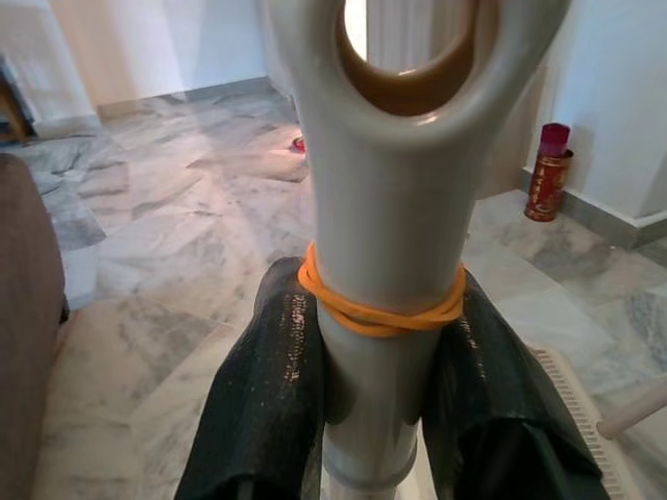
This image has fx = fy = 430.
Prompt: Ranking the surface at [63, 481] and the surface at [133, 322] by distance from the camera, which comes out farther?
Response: The surface at [133, 322]

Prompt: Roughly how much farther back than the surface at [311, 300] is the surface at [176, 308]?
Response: About 112.8 cm

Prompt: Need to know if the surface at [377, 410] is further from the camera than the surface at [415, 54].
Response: No

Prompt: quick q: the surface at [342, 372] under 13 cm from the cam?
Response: Yes

